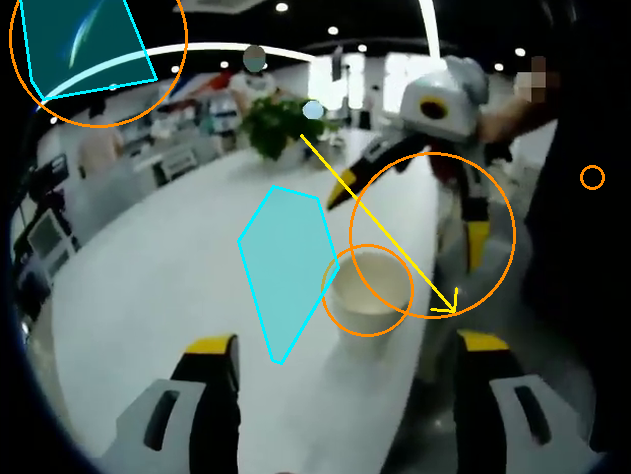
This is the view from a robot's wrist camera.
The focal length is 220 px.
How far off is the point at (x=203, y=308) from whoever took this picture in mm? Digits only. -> 295
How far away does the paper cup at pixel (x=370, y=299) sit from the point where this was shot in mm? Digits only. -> 198
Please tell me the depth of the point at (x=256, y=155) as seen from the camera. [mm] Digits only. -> 1135
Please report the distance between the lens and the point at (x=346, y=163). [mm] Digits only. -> 856
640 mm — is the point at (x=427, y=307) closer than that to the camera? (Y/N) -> Y.
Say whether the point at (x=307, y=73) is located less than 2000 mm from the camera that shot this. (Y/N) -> N.
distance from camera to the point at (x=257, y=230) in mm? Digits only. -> 469
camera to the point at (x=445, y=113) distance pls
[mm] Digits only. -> 137
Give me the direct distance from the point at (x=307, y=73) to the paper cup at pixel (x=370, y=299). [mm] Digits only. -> 5961
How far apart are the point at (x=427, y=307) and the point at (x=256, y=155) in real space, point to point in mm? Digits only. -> 1147
